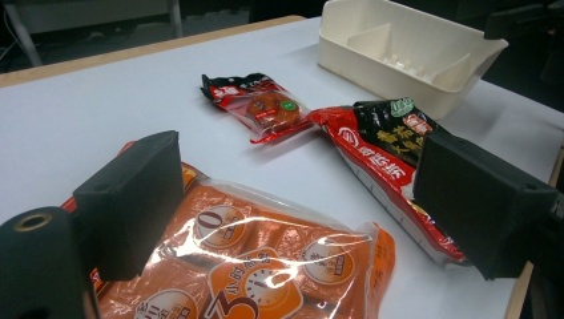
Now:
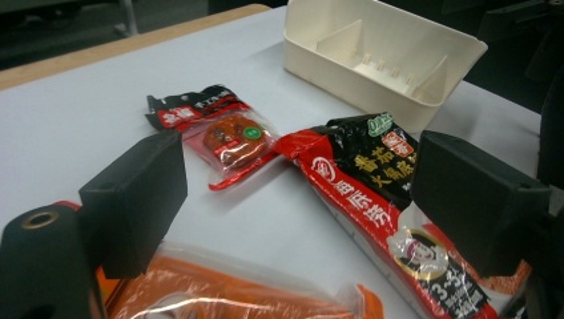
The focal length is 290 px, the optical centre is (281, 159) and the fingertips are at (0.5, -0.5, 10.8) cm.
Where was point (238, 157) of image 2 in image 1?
[275, 122]
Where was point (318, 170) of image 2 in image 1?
[343, 137]
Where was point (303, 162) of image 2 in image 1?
[331, 128]
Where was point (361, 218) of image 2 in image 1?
[380, 172]
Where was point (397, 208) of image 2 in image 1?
[411, 167]
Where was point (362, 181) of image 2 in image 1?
[382, 148]
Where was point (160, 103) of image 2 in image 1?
[211, 81]
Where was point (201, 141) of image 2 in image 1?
[245, 109]
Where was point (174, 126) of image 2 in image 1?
[223, 99]
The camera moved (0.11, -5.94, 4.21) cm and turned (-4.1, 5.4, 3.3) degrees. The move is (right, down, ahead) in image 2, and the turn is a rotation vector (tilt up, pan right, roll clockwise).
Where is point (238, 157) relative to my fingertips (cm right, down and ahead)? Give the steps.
Same point in image 1: (275, 122)
Lens distortion: small
Without the rotation = (275, 122) rotated by (4.1, -5.4, -3.3) degrees = (245, 102)
Shift in y = 102 - 157 = -55 px
Pixels from centre = 102 - 159 = -57 px
Depth = (focal length * move down - pixels from centre * move ahead) / shift = (290 * (-5.94) - (-57) * 4.21) / (-55) = (-1722.6 - (-239.97)) / (-55) = -1482.63 / (-55) = 27.0 cm
Right of the camera = (x - centre x) * depth / focal length = (238 - 281) * 27.0 / 290 = -4.0 cm
Down from the camera = (y - centre y) * depth / focal length = (157 - 159) * 27.0 / 290 = -0.2 cm
Offset = (right, down, depth) - fingertips = (-4.0, -0.2, 27.0) - (0.5, -0.5, 10.8) = (-4.5, 0.3, 16.2) cm
Between the fingers? no
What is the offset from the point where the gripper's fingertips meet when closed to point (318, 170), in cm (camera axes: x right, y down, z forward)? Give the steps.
Same point in image 1: (343, 137)
Lens distortion: small
Without the rotation = (343, 137) rotated by (4.1, -5.4, -3.3) degrees = (313, 114)
Shift in y = 114 - 170 = -56 px
Pixels from centre = 114 - 159 = -45 px
Depth = (focal length * move down - pixels from centre * move ahead) / shift = (290 * (-5.94) - (-45) * 4.21) / (-56) = (-1722.6 - (-189.45)) / (-56) = -1533.15 / (-56) = 27.4 cm
Right of the camera = (x - centre x) * depth / focal length = (318 - 281) * 27.4 / 290 = 3.5 cm
Down from the camera = (y - centre y) * depth / focal length = (170 - 159) * 27.4 / 290 = 1.0 cm
Offset = (right, down, depth) - fingertips = (3.5, 1.0, 27.4) - (0.5, -0.5, 10.8) = (3.0, 1.5, 16.6) cm
Between the fingers? no
